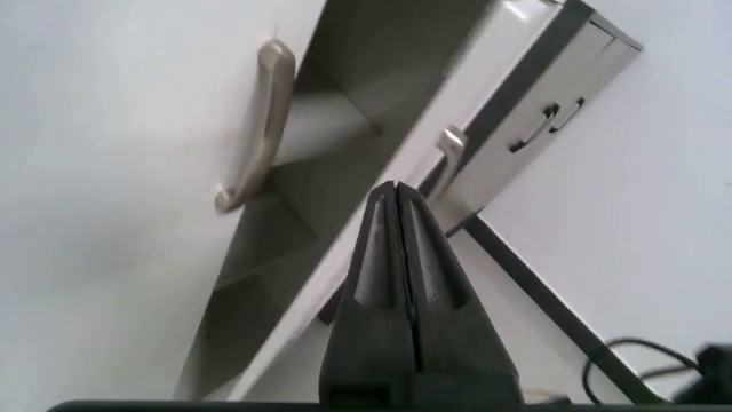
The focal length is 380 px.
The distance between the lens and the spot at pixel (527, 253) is 134.9 centimeters.
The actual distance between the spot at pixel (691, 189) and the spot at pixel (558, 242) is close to 39.1 centimeters.
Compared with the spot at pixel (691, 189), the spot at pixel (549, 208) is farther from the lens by 25.6 centimeters.
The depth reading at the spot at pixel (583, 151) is 114.4 centimeters.
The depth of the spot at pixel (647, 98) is 100.2 centimeters.
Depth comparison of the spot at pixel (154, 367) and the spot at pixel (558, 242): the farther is the spot at pixel (558, 242).
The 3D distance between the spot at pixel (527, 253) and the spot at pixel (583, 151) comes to 40.8 centimeters.
